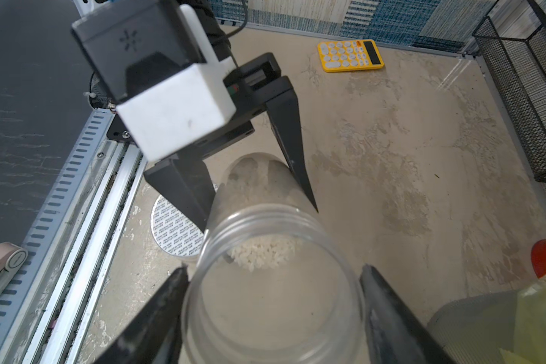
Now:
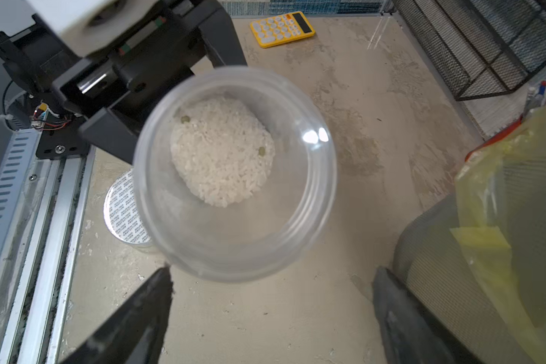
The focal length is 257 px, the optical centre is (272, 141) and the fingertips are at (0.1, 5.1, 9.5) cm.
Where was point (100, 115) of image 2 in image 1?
[163, 165]
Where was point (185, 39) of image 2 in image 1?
[251, 110]
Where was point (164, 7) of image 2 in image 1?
[240, 76]
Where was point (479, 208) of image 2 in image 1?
[544, 343]
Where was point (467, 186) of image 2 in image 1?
[533, 310]
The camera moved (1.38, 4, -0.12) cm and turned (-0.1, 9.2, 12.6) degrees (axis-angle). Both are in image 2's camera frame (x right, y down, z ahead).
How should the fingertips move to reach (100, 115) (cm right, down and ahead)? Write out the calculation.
In image 1: (163, 165)
Lens distortion: small
Without the rotation = (163, 165) rotated by (0.1, -9.2, -12.6) degrees = (119, 197)
Parallax in y = 197 - 115 = 82 px
Pixels from centre = 197 - 141 = 56 px
Depth = (focal length * move down - pixels from centre * move ahead) / parallax = (257 * 4 - 56 * (-0.12)) / 82 = (1028 - (-6.72)) / 82 = 1034.72 / 82 = 12.6 cm
Right of the camera = (x - centre x) * depth / focal length = (100 - 272) * 12.6 / 257 = -8.4 cm
Down from the camera = (y - centre y) * depth / focal length = (115 - 141) * 12.6 / 257 = -1.3 cm
Offset = (right, down, depth) - fingertips = (-8.4, -1.3, 12.6) - (0.1, 5.1, 9.5) = (-8.5, -6.4, 3.1) cm
Would the fingertips close on that exact spot? no
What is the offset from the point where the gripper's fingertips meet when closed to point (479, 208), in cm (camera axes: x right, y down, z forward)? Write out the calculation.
In image 1: (544, 343)
Lens distortion: small, but non-square pixels can throw off triangulation
Depth by eye ≈ 21.8 cm
Right of the camera ≈ 17.6 cm
Down from the camera ≈ 5.3 cm
Offset = (right, down, depth) - fingertips = (17.6, 5.3, 21.8) - (0.1, 5.1, 9.5) = (17.5, 0.2, 12.3) cm
Would the fingertips close on that exact spot? no
